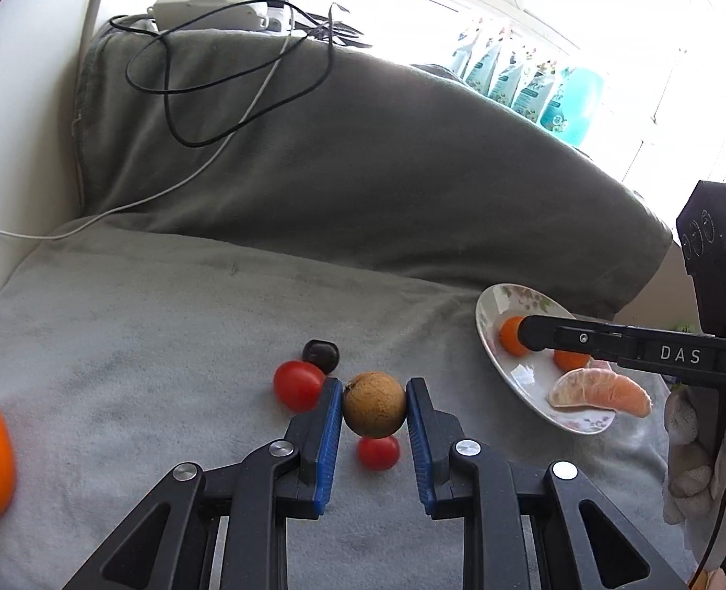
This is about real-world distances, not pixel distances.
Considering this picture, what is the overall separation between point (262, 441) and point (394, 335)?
0.438 feet

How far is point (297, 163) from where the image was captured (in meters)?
0.269

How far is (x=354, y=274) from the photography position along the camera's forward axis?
0.300 m

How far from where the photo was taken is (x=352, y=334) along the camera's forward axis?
0.244 meters

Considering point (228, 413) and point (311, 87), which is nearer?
point (228, 413)

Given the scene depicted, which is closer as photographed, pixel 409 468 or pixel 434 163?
pixel 409 468

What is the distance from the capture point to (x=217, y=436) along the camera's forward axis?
155mm

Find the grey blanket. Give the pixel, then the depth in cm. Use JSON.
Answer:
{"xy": [172, 334], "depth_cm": 19.2}

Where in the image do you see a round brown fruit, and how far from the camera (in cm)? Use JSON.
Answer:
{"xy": [374, 405], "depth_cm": 10.7}

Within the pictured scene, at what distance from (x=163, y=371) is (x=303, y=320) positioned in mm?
111

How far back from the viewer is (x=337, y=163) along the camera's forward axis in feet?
0.894

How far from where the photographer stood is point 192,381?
174mm

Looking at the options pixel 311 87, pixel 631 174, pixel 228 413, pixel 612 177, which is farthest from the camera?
pixel 631 174

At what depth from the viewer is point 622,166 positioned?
102.1 centimetres

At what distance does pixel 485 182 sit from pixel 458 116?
76 mm

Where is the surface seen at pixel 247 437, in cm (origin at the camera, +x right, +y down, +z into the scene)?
(-6.6, 8.0, 16.2)

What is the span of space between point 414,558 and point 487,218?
31.5cm

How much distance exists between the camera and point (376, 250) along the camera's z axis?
342mm

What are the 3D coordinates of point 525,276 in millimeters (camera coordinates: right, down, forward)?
(207, -25, 375)
